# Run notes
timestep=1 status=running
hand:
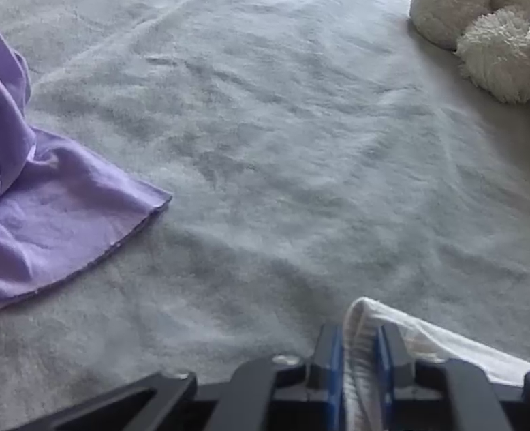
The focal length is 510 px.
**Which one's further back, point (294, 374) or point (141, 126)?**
Point (141, 126)

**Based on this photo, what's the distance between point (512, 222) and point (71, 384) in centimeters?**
21.5 cm

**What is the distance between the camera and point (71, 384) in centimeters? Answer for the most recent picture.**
14.2 cm

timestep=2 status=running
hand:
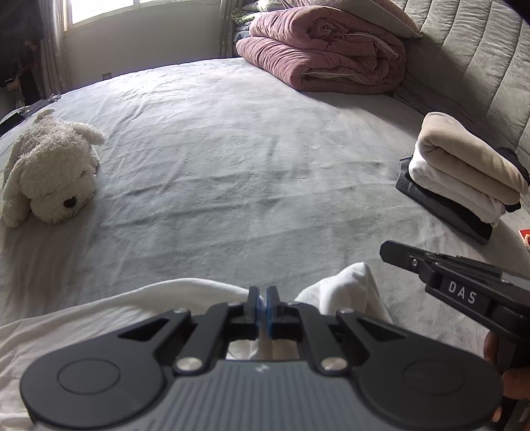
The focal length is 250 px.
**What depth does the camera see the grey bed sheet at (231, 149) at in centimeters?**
40.2 cm

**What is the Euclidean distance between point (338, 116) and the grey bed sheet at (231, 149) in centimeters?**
31.4 cm

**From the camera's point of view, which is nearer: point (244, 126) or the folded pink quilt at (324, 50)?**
Point (244, 126)

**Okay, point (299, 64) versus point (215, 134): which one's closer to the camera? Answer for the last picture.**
Point (215, 134)

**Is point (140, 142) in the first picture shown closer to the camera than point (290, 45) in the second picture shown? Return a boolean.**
True

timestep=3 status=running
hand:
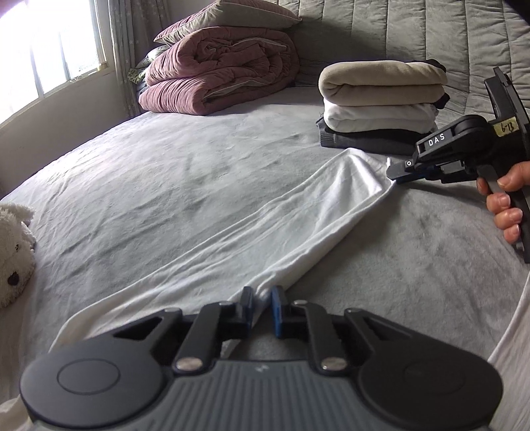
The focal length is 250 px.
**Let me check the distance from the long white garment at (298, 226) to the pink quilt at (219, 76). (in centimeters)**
71.1 cm

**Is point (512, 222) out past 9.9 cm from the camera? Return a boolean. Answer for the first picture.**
True

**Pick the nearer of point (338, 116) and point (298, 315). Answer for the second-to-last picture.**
Point (298, 315)

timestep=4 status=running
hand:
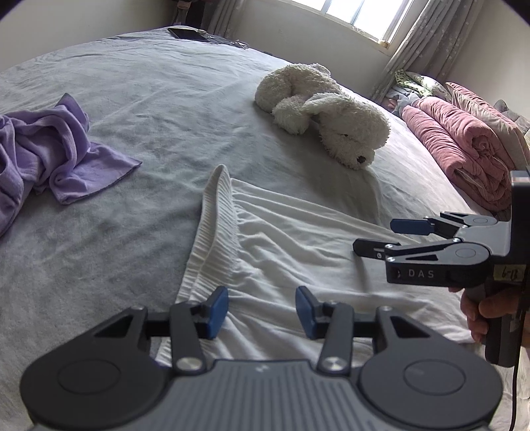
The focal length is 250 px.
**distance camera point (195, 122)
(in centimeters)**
31.6 cm

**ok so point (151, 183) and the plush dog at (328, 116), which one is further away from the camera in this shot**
The plush dog at (328, 116)

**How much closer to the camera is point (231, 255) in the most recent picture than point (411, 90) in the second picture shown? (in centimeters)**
52.3 cm

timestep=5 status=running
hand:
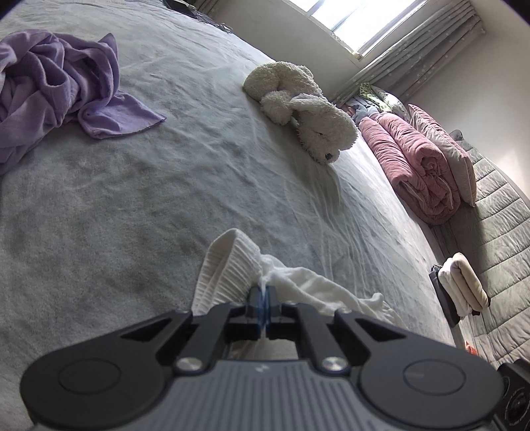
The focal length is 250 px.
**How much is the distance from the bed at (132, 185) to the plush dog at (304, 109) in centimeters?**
36.2 cm

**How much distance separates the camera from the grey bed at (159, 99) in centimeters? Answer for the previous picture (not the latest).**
33.5 cm

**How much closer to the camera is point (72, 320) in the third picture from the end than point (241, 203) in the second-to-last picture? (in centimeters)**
8.6 cm

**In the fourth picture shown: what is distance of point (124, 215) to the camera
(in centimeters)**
17.9 cm

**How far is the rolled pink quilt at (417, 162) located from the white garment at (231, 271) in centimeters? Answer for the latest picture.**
115.4 cm

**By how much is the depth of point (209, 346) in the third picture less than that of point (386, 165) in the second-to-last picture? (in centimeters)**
42.8 cm

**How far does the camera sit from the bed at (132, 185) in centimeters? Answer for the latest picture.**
16.7 cm

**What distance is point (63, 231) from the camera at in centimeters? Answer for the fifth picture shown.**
11.5 cm

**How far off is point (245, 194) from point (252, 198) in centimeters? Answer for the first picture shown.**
0.3 cm

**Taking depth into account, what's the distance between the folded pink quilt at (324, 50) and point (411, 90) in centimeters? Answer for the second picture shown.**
39.2 cm

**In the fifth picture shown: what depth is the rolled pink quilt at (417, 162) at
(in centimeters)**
95.4 cm

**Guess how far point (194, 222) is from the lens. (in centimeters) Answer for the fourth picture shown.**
20.1 cm

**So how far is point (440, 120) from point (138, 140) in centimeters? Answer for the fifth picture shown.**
238.5 cm

